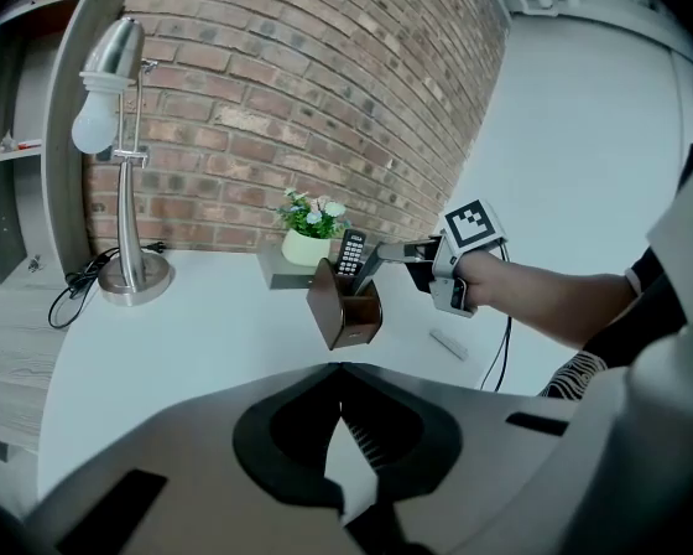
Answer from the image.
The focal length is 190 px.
Prompt: What distance is the remote near 352,252 from the camera at?
Response: 15.5 inches

Prompt: What depth would a depth sensor at the camera report for the spot at pixel 233,156?
Response: 13.8 inches

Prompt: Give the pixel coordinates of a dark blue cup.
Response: I don't see the dark blue cup anywhere in the frame.

